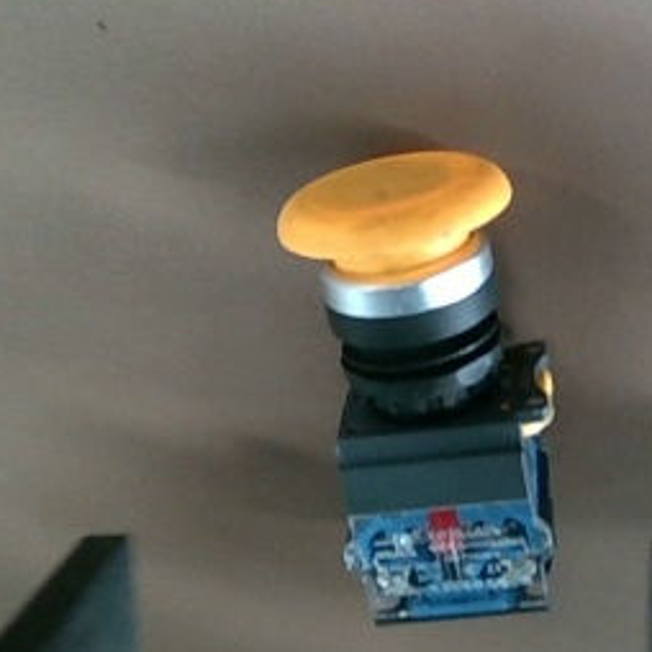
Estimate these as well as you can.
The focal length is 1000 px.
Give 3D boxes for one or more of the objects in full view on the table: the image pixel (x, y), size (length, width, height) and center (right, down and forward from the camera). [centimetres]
orange push button switch: [396, 216]; [3.6, 1.5, 3.2]; [1.3, -1.9, 16.5] cm

